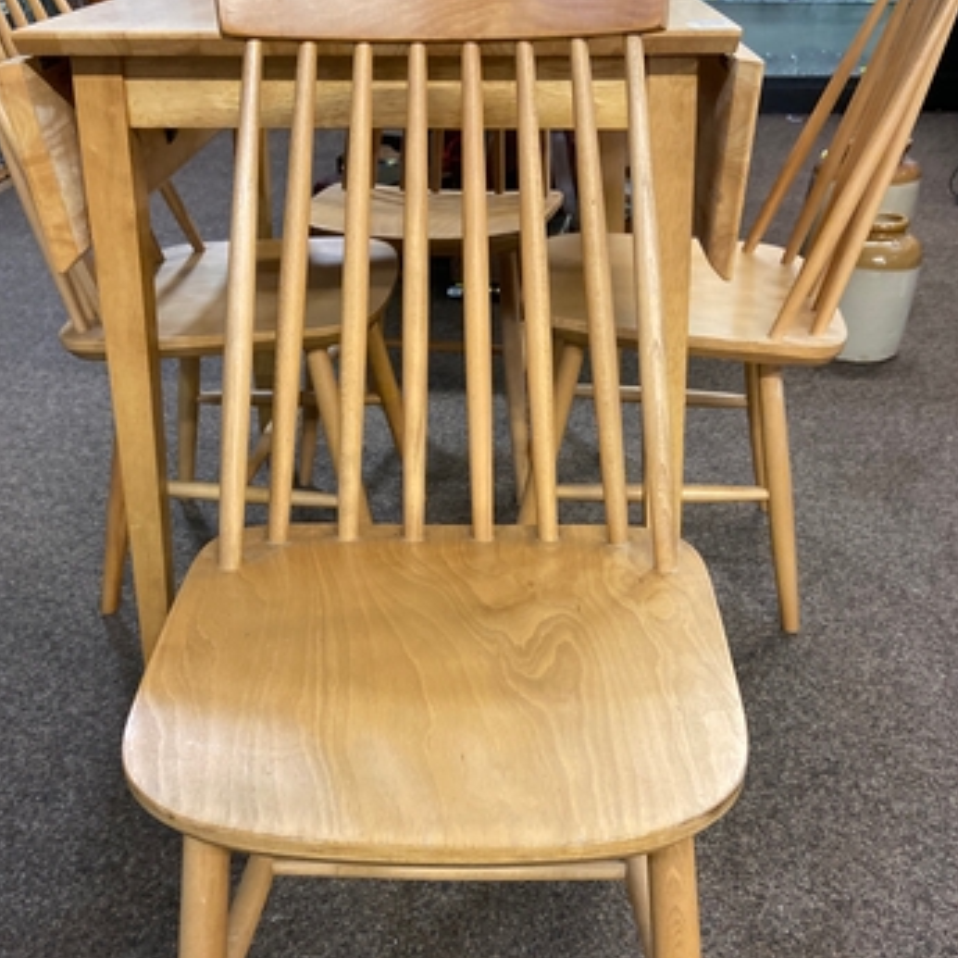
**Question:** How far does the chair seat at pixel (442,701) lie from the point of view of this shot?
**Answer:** 119.3 cm

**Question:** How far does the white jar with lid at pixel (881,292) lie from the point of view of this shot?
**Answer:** 266.5 cm

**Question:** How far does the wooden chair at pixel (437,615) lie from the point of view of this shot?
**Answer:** 127.7 cm

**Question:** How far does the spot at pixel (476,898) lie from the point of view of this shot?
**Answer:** 160.6 cm

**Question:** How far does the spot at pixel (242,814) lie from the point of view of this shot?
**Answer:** 111.2 cm

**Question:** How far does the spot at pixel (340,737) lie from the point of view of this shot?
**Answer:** 116.4 cm

